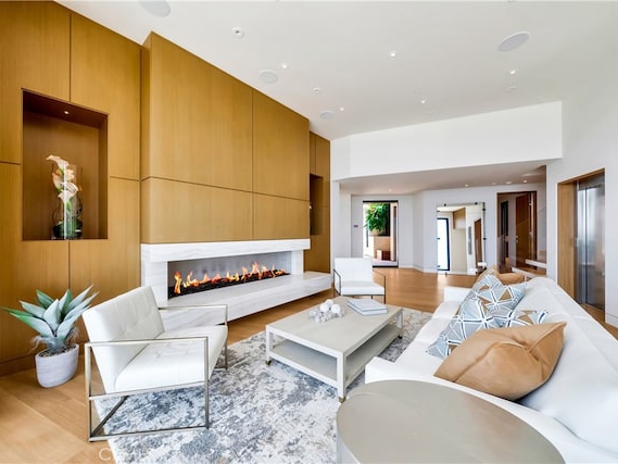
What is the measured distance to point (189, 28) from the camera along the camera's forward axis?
285 centimetres

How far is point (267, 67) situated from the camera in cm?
360

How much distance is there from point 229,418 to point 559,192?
245 inches

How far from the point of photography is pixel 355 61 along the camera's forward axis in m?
3.45

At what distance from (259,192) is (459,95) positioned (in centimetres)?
359

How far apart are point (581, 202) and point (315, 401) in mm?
5502

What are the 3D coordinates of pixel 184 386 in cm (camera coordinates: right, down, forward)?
(-81, 100, 168)

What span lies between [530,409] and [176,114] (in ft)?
12.6

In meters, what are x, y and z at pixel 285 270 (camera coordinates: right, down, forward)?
(-0.50, 0.77, 5.34)

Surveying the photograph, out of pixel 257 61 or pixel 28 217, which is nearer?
pixel 28 217

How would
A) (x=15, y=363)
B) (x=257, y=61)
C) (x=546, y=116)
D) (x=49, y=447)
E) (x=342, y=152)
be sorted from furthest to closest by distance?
(x=342, y=152) > (x=546, y=116) > (x=257, y=61) > (x=15, y=363) > (x=49, y=447)

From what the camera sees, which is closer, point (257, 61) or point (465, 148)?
point (257, 61)

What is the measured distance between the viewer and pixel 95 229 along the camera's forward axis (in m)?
3.03

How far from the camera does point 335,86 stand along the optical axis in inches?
159

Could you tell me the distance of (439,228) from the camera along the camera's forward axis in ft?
29.2

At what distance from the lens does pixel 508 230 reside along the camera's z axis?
316 inches

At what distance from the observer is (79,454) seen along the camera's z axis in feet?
4.77

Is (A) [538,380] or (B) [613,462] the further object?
(A) [538,380]

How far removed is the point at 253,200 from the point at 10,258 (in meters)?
2.70

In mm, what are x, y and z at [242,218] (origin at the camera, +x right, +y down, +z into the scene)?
(-1009, -197, 3947)

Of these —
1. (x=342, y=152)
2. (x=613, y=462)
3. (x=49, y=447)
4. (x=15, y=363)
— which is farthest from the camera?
(x=342, y=152)

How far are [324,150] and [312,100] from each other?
184 centimetres

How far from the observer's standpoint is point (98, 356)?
158 cm
